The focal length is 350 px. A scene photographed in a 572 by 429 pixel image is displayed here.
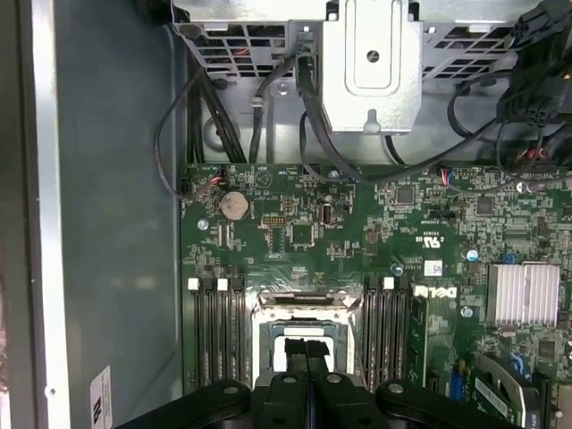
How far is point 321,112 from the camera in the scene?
18.0 centimetres

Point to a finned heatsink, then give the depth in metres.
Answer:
(527, 293), 0.254 metres

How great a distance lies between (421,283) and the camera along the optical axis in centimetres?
26.3

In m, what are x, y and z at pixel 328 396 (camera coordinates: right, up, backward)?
(0.012, -0.051, -0.101)

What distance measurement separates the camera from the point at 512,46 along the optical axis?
20.0 cm

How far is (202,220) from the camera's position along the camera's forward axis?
0.857ft

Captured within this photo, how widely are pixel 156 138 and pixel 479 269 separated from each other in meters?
0.242

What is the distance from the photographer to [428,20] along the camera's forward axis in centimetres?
17.2

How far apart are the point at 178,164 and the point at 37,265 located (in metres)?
0.156

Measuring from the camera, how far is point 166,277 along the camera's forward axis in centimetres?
24.3

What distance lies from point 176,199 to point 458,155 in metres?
0.212

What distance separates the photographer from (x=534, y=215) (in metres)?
0.259

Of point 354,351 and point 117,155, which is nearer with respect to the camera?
point 117,155

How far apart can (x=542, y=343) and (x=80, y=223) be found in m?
0.318

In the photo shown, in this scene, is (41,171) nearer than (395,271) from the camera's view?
Yes

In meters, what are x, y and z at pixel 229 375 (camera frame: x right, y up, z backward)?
(-0.043, -0.120, -0.269)

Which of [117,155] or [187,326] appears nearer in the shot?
[117,155]

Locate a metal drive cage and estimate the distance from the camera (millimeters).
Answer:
(371, 63), 171 millimeters

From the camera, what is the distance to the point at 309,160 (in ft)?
0.883
